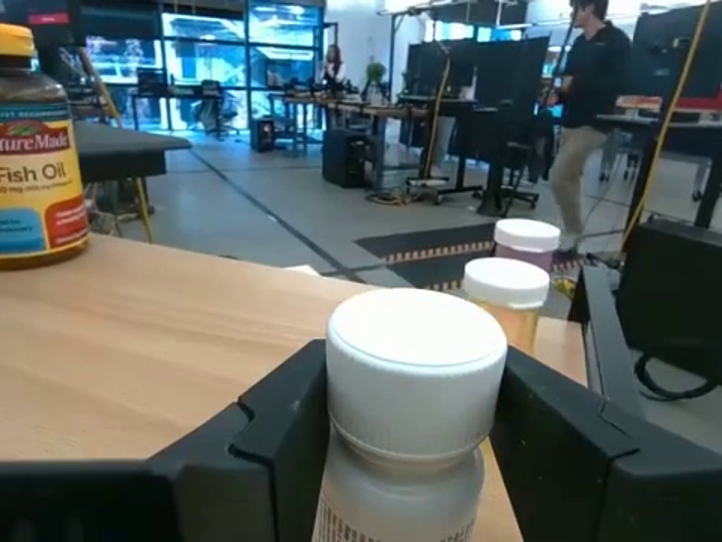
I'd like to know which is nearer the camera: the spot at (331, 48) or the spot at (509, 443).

The spot at (509, 443)

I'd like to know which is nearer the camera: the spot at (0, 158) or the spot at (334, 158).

The spot at (0, 158)

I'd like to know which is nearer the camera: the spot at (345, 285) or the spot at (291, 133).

The spot at (345, 285)

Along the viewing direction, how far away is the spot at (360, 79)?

19.3ft

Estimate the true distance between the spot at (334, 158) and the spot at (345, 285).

15.9ft

